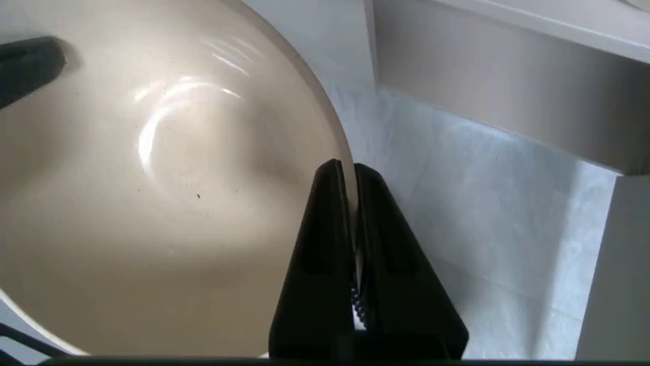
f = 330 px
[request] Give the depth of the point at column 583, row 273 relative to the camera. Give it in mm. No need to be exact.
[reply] ~568mm.
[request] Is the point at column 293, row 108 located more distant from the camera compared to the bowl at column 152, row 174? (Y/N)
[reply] N.
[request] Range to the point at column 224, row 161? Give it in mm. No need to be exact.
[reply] ~162mm.
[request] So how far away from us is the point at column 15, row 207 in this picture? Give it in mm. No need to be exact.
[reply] ~138mm.
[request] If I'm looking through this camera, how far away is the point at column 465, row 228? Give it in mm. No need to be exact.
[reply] ~608mm.
